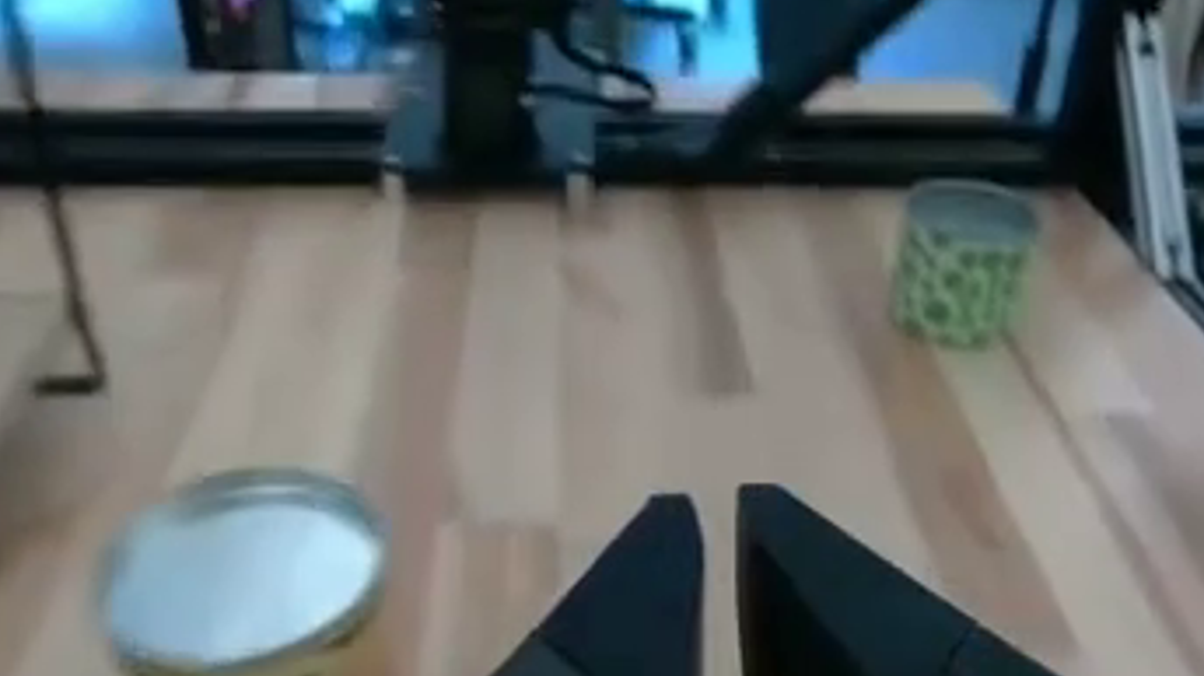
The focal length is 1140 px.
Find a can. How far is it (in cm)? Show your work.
Pixel: (239, 593)
Endpoints: (106, 623), (372, 611)
Apparent size = sqrt((372 - 106)^2 + (623 - 611)^2) = 266 px
Real size ≈ 6.1 cm
Depth = focal length * real size / apparent size = 1140 * 6.1 / 266 = 26.1 cm
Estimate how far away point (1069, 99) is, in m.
0.69
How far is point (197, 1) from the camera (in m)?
2.51
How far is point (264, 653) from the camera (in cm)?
25.8
